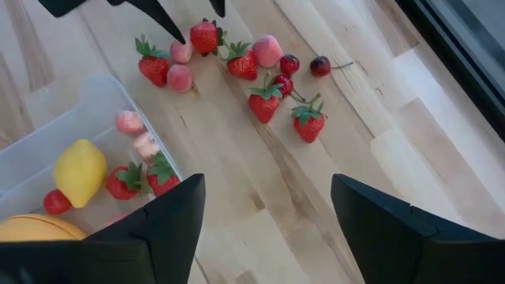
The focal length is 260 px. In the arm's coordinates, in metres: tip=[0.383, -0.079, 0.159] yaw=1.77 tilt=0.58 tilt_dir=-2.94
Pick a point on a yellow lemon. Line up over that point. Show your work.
Yellow lemon: at (80, 173)
Where the gripper would land: (262, 193)
Error right in the picture ≈ -0.167 m
Error up in the picture ≈ 0.016 m
Picture right, in the arm's axes = (cos(yaw), sin(yaw)) = (cos(1.77), sin(1.77)) = (-0.198, 0.980)
Picture up, in the arm's axes = (-sin(yaw), cos(yaw)) = (-0.980, -0.198)
Move = error right * picture right + error up * picture up = -0.167 * (-0.198, 0.980) + 0.016 * (-0.980, -0.198) = (0.017, -0.167) m
New position = tip + move = (0.383, -0.079) + (0.017, -0.167) = (0.400, -0.246) m
Distance to move = sqrt(0.017^2 + (-0.167)^2) = 0.168 m
Already lined up (within 0.02 m)? 0.168 >= 0.02, so no
